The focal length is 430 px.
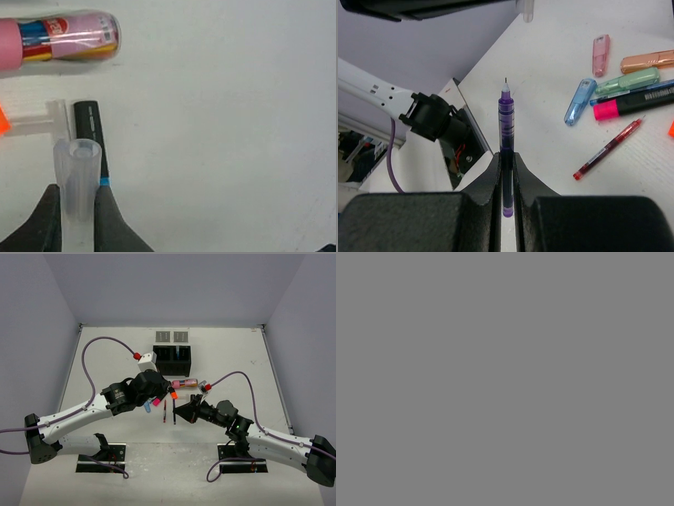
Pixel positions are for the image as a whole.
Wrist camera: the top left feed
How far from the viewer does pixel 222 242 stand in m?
0.49

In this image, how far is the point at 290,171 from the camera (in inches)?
22.73

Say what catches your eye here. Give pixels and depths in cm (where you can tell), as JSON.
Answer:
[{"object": "dark pen", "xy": [93, 134]}, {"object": "pink-capped tube", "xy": [44, 40], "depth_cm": 34.9}, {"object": "small clear cap", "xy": [75, 168]}]

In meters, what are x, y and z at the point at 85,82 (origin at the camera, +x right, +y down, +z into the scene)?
(-0.080, -0.042, 0.412)

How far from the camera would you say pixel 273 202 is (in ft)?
1.81

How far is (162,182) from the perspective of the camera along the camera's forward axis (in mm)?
454

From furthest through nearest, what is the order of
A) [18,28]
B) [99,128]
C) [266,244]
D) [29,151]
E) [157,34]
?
[266,244] → [157,34] → [99,128] → [29,151] → [18,28]

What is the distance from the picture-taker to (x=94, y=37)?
0.37 m

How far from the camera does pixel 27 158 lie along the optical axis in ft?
1.21

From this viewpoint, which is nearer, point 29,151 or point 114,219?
point 114,219

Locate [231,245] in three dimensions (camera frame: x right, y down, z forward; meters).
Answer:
(0.071, 0.137, 0.502)

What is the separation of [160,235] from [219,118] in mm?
154

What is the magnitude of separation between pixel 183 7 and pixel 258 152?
0.640 feet

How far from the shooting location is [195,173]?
19.02 inches

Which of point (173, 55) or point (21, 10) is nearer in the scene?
point (21, 10)

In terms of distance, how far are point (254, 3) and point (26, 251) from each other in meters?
0.53

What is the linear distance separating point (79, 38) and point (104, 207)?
0.860 ft

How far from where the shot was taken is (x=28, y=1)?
0.39 metres
